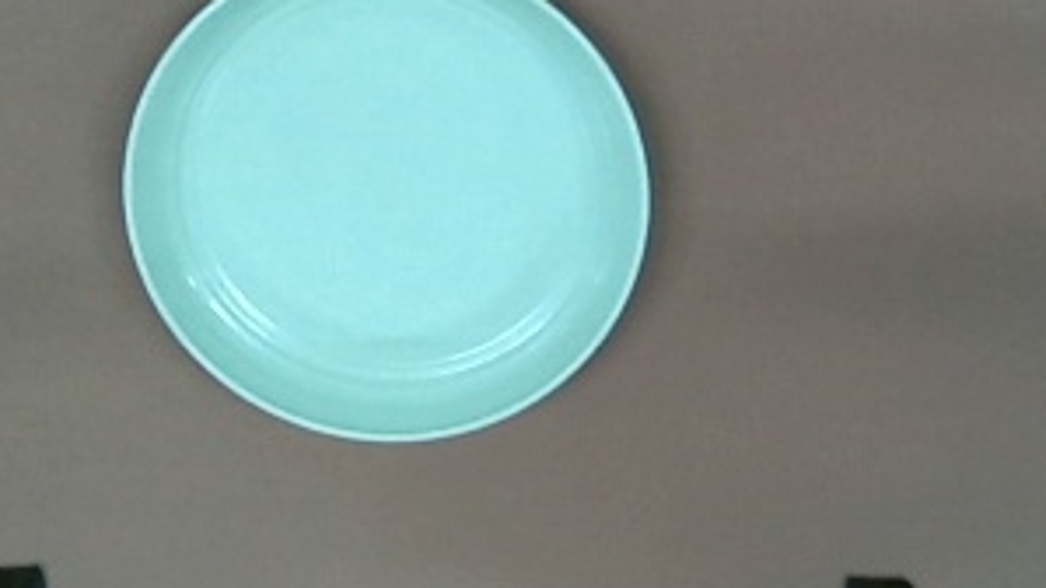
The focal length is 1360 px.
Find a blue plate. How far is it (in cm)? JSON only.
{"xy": [386, 162], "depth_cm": 52.9}
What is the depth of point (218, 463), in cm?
56.8
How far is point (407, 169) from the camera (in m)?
0.530
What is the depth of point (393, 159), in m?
0.529
